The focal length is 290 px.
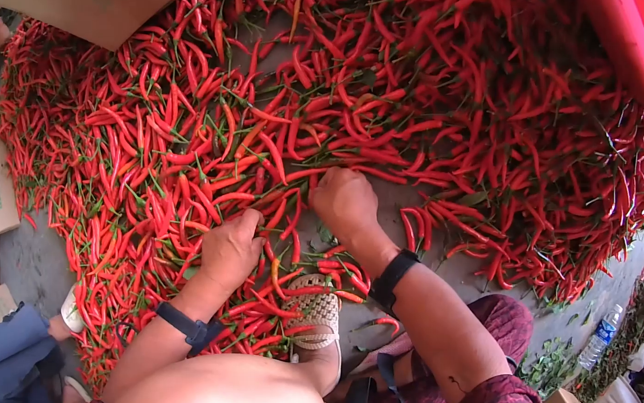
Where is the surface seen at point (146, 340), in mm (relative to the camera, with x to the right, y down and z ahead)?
(-216, 167, 272)

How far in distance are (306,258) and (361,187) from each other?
0.16 metres

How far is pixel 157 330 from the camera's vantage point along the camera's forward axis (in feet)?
0.92

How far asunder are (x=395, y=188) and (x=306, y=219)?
148mm

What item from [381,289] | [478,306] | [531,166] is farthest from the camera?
[478,306]

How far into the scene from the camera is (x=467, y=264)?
449mm

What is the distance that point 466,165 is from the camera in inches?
14.88

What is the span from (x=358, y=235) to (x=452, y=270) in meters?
0.23

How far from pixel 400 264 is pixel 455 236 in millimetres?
186

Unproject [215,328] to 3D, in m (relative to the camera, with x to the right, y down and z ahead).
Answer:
(-0.156, 0.183, 0.368)

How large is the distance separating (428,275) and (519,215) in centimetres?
25.1

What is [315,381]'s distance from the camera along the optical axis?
1.049 feet

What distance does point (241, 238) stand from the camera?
36.3cm

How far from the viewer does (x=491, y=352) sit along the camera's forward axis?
8.51 inches

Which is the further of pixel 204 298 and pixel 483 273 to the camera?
pixel 483 273

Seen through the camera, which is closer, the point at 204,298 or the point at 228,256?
the point at 204,298

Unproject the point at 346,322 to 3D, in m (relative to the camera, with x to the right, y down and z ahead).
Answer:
(0.044, 0.212, 0.470)

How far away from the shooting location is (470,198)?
0.39 m

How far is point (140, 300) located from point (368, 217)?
0.39 meters

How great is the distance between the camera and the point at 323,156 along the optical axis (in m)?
0.42

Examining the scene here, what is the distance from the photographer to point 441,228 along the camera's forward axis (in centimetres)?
42.9

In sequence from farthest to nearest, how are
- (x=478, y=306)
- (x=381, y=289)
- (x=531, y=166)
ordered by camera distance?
1. (x=478, y=306)
2. (x=531, y=166)
3. (x=381, y=289)
